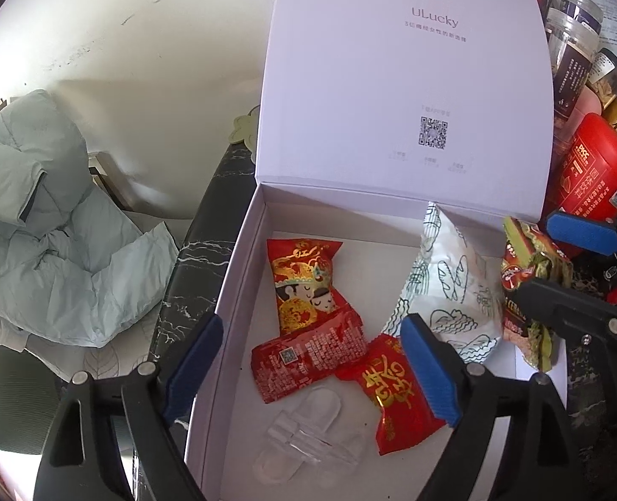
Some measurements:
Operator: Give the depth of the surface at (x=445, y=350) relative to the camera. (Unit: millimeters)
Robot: 80 millimeters
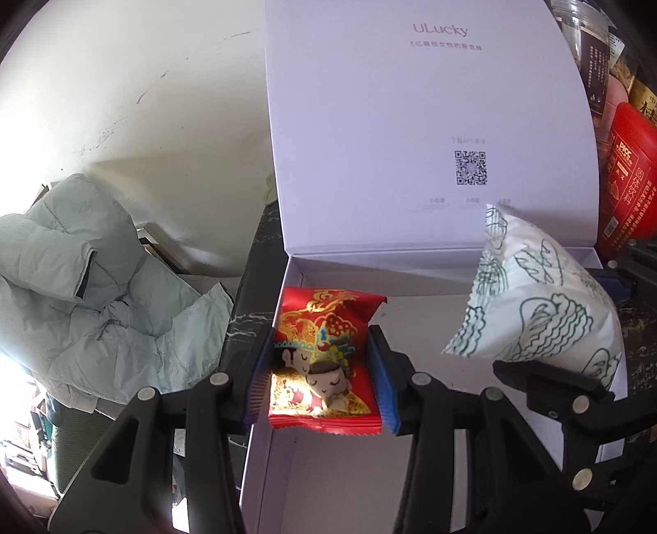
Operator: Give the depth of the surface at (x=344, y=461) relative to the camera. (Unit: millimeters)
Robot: 124 millimeters
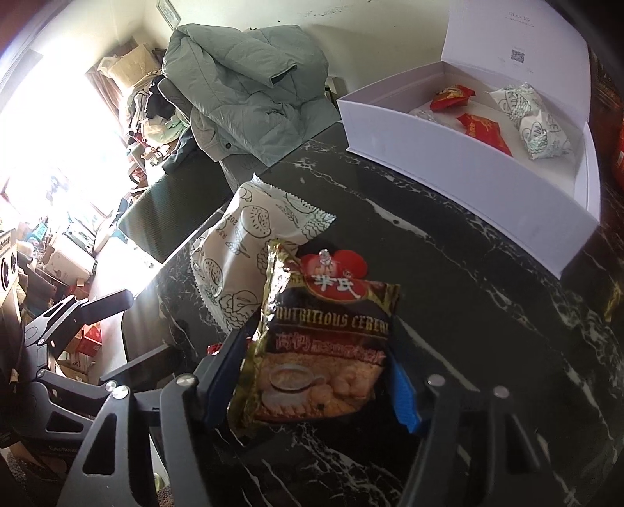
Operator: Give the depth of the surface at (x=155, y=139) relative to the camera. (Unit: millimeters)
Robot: 1422 millimeters
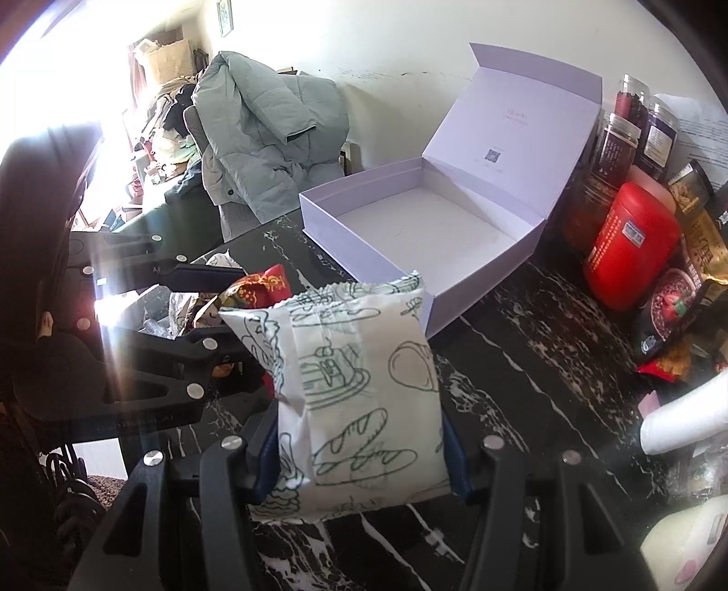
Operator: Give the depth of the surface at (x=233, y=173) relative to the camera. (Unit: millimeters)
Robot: 664 millimeters
